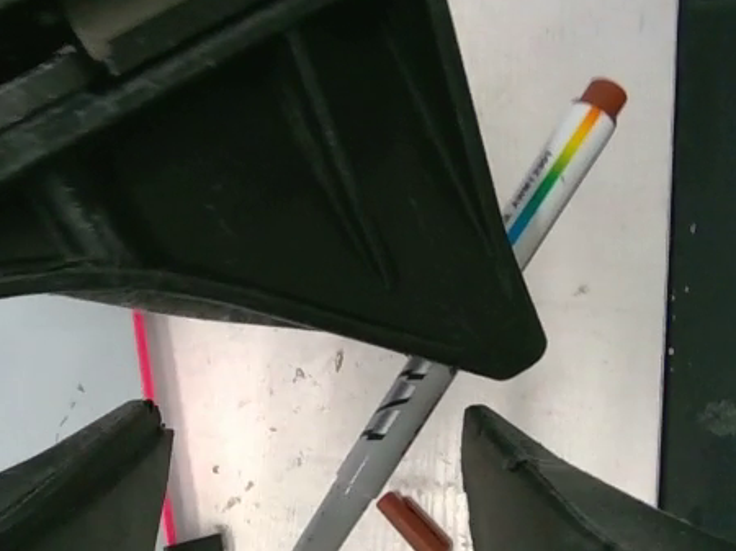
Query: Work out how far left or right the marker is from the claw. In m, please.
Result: 0.054 meters to the right.
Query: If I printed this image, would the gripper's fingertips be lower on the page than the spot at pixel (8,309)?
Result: Yes.
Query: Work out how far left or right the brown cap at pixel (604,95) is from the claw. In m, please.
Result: 0.060 meters to the right.
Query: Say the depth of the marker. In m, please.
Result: 0.142 meters.
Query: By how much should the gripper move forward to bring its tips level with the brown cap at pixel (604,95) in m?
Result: 0.048 meters.
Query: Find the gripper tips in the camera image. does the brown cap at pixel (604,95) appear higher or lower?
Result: Higher.
